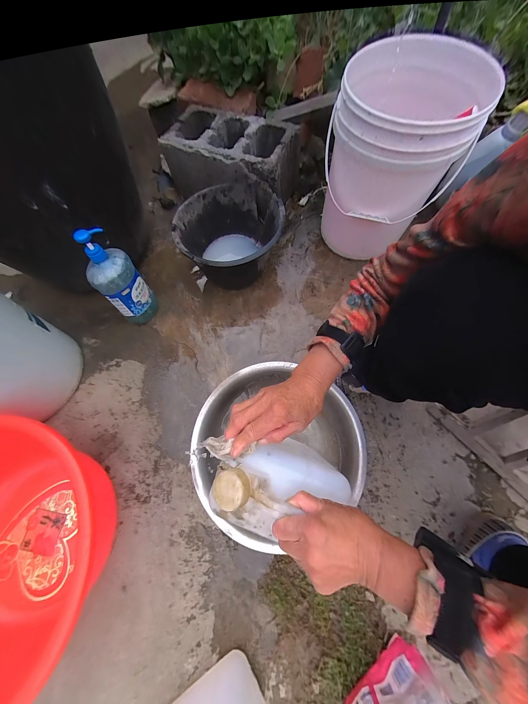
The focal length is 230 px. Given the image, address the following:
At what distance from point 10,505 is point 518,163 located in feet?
3.140

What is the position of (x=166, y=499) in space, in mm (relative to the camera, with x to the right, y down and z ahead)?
(-223, 337, 533)

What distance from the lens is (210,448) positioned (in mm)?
344

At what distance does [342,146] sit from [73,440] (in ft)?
3.053

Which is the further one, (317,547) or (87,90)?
(87,90)

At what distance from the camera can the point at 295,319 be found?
70.7cm

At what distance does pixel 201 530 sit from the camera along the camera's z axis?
51.5 cm

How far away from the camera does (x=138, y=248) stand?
2.417 feet

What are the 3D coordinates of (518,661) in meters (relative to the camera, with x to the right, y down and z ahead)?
(0.187, 0.228, 0.172)

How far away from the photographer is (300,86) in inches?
29.98

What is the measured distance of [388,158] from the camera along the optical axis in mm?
472

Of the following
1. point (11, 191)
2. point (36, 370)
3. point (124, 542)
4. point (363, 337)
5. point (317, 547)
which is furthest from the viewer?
point (36, 370)

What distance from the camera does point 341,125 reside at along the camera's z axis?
500 mm

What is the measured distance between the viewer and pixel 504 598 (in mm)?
197

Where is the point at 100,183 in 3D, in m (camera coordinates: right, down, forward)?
(-0.348, -0.361, 0.498)

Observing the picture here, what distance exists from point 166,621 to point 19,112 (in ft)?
3.001

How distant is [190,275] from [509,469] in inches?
38.16

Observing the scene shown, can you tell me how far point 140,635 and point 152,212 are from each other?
1174mm

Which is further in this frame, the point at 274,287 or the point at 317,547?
the point at 274,287

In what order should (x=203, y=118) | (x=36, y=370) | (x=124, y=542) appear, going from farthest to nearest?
(x=203, y=118) > (x=36, y=370) > (x=124, y=542)

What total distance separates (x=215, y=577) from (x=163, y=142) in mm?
1125

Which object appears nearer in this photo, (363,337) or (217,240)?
(363,337)

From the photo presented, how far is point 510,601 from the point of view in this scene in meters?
0.196
